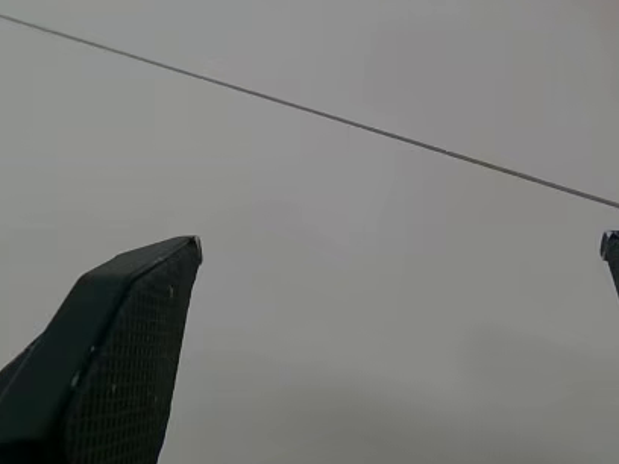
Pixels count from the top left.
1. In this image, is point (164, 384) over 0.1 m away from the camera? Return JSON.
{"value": false}
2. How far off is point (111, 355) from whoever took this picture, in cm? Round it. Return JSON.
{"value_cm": 7}
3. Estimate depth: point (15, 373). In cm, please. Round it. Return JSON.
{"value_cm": 6}
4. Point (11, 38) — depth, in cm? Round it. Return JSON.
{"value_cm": 24}
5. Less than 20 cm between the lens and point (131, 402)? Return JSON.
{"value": true}
